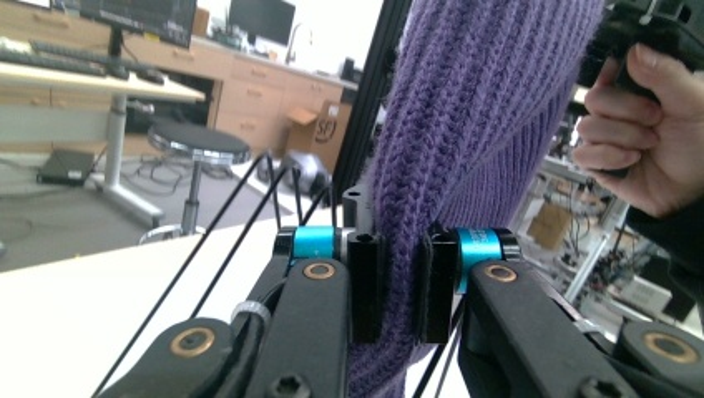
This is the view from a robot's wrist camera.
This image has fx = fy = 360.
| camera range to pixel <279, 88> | 118 in |
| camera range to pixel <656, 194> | 10 in |
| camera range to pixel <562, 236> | 129 in |
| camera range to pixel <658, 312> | 89 in |
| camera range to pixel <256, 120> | 116 in |
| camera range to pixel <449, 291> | 3 in |
